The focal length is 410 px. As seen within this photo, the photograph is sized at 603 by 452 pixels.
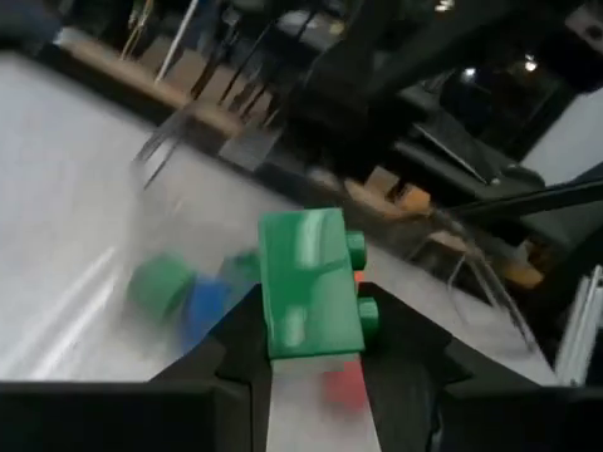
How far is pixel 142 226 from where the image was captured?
0.321 meters

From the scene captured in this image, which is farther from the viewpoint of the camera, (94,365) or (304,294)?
(94,365)

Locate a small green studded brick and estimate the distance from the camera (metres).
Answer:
[308, 281], 0.085 metres

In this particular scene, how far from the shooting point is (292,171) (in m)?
0.488

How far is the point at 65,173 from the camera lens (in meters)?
0.326

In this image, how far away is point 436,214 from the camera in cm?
49.1

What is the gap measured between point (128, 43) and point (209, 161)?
182.7cm

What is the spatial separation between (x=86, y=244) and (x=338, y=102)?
291mm

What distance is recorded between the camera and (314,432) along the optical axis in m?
0.252

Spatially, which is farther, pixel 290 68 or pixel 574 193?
pixel 290 68

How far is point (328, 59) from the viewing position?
43.5 centimetres

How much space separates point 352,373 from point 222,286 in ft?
0.362

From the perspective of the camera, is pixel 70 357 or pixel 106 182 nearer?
pixel 70 357

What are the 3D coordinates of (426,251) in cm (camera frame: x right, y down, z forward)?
(15.8, 3.3, 53.5)

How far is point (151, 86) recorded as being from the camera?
1.797 ft

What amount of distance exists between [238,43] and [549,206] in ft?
2.046

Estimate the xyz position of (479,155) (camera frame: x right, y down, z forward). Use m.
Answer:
(0.353, -0.142, 0.846)

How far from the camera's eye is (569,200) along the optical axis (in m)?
0.456
